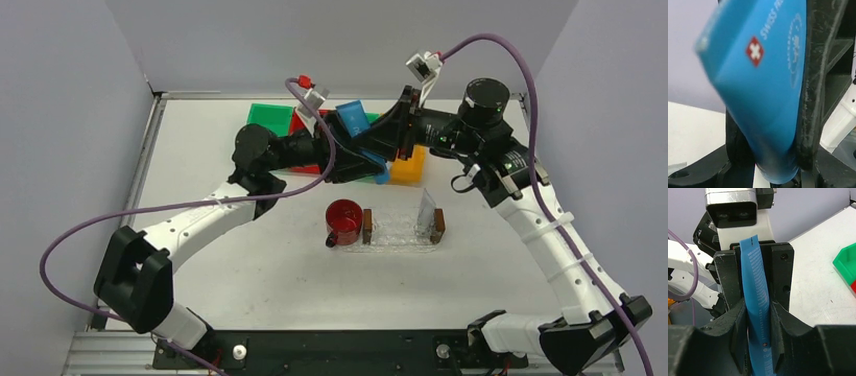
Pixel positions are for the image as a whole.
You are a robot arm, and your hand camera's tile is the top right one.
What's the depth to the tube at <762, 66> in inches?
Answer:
Approx. 2.2 in
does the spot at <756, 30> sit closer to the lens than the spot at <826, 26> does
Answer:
Yes
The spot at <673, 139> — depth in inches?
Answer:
Approx. 23.7 in
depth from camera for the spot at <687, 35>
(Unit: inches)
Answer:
Approx. 25.5 in
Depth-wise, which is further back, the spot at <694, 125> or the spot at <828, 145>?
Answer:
The spot at <694, 125>
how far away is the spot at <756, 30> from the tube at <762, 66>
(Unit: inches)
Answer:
Approx. 0.3 in
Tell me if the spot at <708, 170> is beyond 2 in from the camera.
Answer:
Yes
